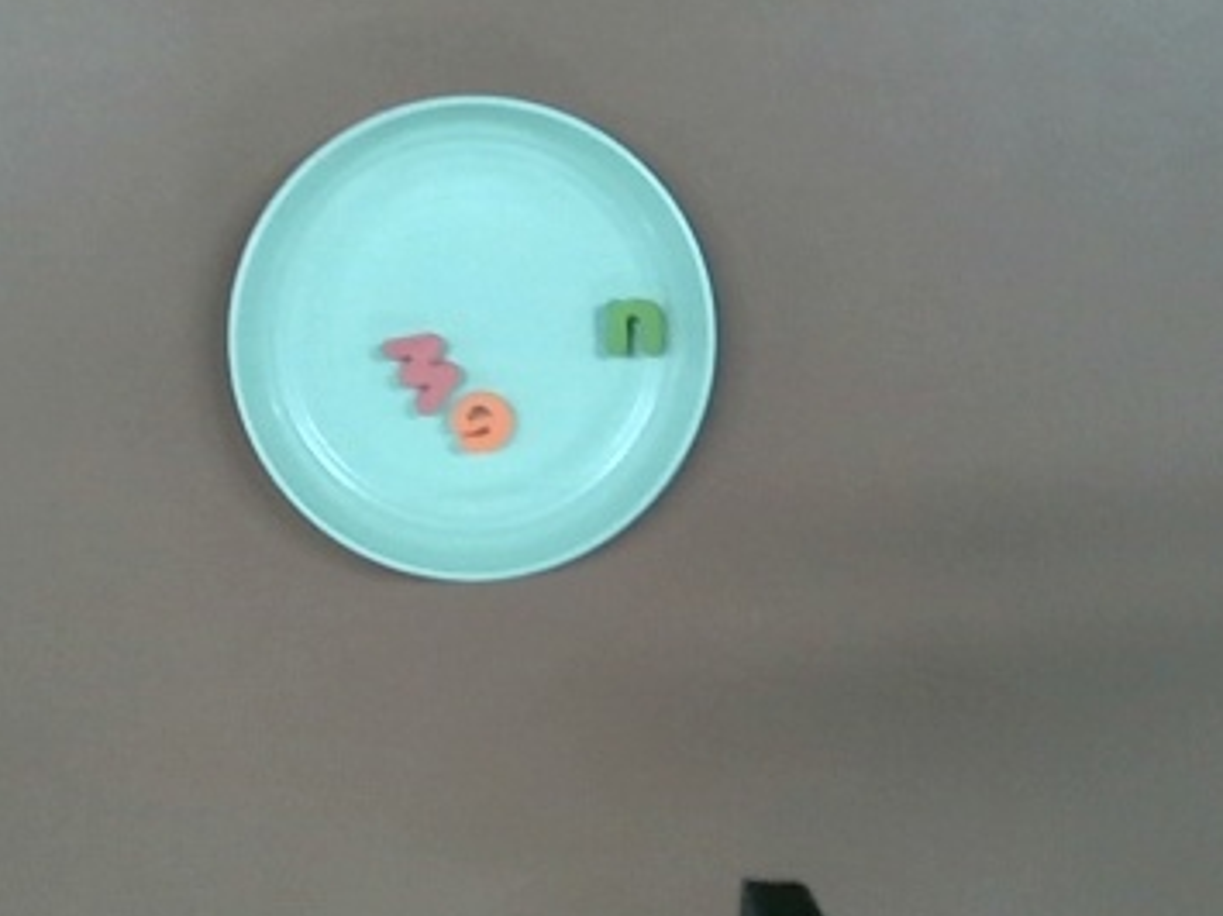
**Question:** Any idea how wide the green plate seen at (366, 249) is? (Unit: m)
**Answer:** 0.198m

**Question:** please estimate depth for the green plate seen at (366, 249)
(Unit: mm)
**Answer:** 555mm

